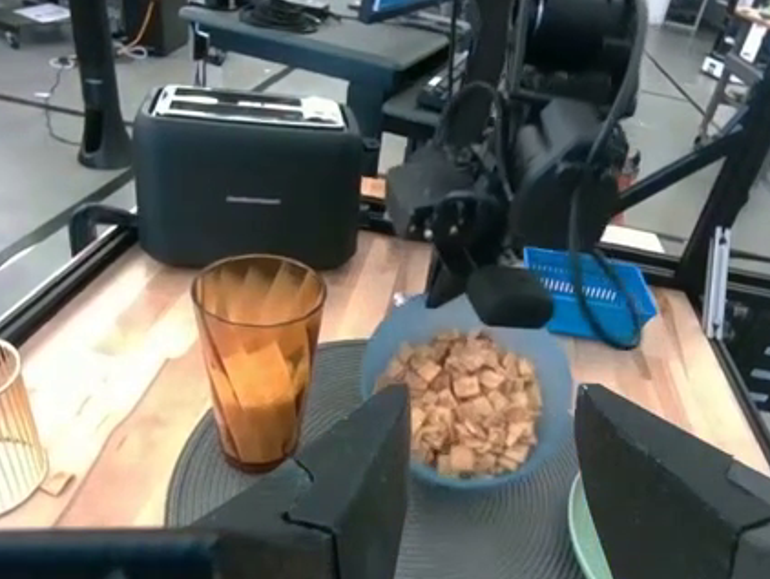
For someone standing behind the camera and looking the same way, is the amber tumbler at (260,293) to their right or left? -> left
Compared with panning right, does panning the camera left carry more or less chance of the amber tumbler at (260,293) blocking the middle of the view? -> more
